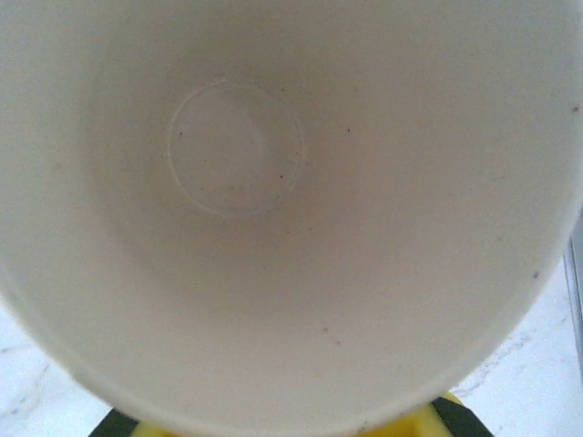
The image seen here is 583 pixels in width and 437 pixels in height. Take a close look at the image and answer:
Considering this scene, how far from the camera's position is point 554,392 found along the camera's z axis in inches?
8.91

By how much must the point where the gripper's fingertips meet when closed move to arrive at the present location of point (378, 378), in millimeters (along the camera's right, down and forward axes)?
(12, -14, -43)

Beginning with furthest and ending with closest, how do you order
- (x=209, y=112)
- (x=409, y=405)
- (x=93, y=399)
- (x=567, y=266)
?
(x=567, y=266) → (x=93, y=399) → (x=209, y=112) → (x=409, y=405)

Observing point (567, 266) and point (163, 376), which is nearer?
point (163, 376)

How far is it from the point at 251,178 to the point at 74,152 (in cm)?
7.6

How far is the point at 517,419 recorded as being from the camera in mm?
221

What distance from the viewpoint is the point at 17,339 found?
15.3 centimetres

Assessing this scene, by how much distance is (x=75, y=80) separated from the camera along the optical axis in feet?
0.209

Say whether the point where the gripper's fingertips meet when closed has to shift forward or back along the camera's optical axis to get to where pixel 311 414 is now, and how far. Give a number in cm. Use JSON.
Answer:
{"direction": "back", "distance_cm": 4.7}

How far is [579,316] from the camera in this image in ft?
0.750

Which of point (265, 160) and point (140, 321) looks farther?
point (265, 160)

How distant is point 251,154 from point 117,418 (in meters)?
0.097

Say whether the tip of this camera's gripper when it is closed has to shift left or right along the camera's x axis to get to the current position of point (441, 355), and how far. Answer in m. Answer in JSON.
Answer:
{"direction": "right", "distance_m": 0.020}

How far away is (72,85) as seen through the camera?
0.063 metres

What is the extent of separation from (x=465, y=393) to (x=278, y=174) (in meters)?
0.177

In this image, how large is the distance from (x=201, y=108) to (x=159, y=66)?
0.117 feet

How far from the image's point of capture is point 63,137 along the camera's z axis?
6.1 cm

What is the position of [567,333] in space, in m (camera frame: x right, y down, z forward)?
(0.174, 0.071, 0.225)

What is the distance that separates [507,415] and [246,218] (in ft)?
0.693

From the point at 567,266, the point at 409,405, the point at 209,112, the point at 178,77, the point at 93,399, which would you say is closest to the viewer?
the point at 409,405

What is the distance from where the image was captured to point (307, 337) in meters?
0.063

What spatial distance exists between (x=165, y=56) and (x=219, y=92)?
0.037m

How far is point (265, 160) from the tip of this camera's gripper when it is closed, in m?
0.074

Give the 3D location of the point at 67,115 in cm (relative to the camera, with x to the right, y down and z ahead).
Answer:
(-3.9, -1.9, 6.3)

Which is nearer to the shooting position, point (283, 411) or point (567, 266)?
point (283, 411)

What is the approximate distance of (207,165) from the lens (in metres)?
0.132

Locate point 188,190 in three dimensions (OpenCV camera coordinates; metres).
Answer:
(-0.038, -0.011, 0.131)
